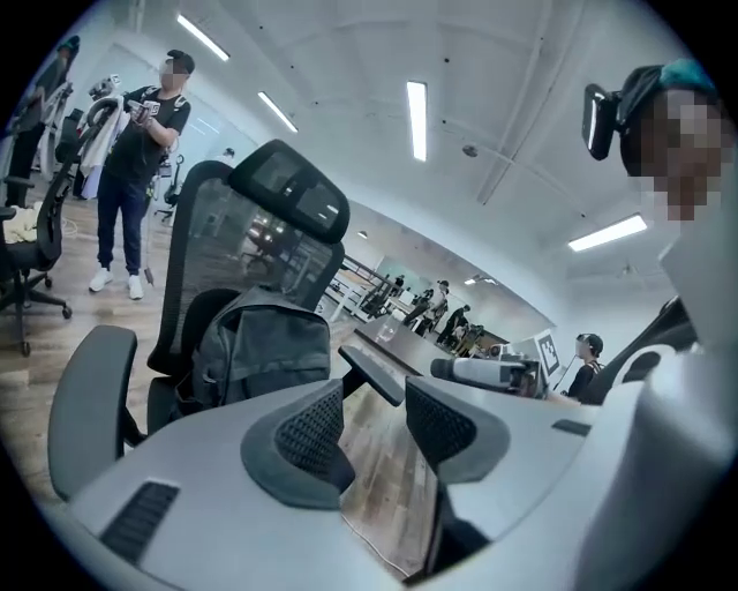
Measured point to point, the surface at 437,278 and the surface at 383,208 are two hundred twenty-eight centimetres apart.
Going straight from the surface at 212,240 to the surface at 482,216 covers three hundred ninety-four centimetres.
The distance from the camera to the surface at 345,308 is three hundred seventy-six centimetres.
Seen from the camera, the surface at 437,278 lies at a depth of four hundred forty-three centimetres.
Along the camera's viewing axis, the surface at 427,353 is one hundred five centimetres out.
